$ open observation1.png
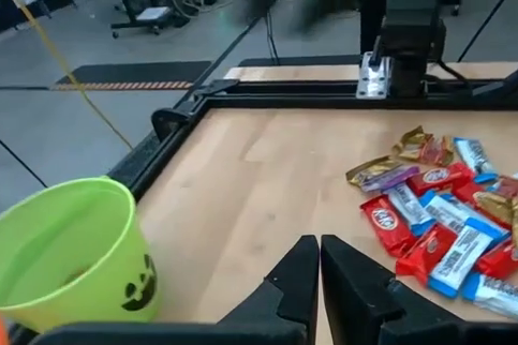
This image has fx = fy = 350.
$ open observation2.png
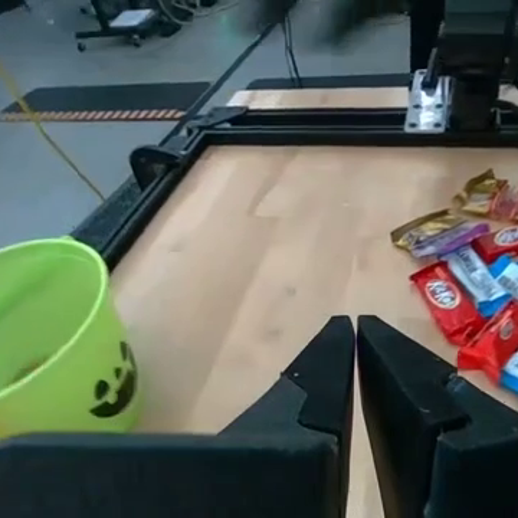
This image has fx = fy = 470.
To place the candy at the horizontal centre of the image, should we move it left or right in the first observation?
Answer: Left
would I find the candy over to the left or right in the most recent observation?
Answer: Right
